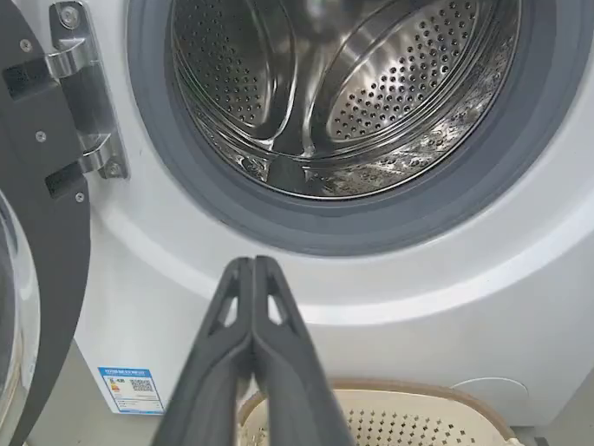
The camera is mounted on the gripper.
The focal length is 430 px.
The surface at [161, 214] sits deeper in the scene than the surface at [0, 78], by 15.5 centimetres.
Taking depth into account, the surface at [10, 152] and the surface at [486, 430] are 51.8 centimetres apart.
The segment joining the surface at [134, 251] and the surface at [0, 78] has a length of 19.6 centimetres.
